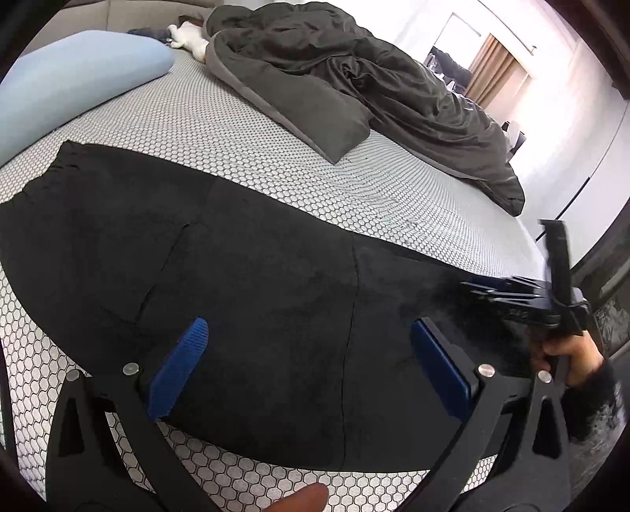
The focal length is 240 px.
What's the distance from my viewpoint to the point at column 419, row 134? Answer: Depth: 0.781 meters.
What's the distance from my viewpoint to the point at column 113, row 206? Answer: Depth: 0.198 meters.
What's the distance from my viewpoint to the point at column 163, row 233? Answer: Depth: 0.210 meters.
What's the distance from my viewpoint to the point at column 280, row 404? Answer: Depth: 0.158 meters.
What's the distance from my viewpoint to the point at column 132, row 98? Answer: Depth: 0.357 meters.
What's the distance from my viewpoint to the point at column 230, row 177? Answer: Depth: 0.318 meters.
